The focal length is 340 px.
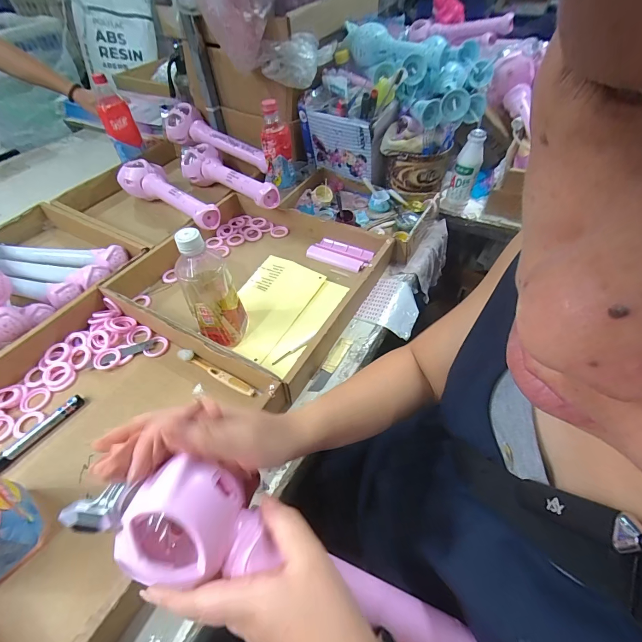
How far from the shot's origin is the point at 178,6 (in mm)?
641

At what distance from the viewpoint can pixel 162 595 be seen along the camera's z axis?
21.8cm

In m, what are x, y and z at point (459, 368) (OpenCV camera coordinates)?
(0.132, 0.046, 0.324)

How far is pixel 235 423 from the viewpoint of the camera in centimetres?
24.5

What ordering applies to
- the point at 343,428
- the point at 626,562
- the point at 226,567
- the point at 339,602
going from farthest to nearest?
the point at 343,428, the point at 226,567, the point at 339,602, the point at 626,562

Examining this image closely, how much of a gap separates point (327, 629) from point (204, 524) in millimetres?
96

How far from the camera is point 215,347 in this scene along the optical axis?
0.458 metres

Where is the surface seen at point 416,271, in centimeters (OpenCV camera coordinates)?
(17.8, -9.2, 63.0)

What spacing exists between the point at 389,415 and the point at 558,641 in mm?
194

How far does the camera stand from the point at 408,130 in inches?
26.70

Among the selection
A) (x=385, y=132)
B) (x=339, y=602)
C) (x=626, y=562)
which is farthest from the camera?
(x=385, y=132)

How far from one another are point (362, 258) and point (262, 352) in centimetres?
26.8

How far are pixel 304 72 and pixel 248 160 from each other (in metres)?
0.224

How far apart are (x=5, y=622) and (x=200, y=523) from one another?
0.287 meters

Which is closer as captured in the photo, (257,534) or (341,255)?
(257,534)

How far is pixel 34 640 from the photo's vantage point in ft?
1.014

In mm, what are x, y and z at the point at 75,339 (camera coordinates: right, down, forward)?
(-386, 29, 523)

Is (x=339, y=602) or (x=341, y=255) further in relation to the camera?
(x=341, y=255)

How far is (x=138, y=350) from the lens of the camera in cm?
51.9

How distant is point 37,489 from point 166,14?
2.942 ft

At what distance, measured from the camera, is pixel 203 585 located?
21.7 cm

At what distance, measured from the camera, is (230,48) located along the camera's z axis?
64.5cm

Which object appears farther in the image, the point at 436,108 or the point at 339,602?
the point at 436,108
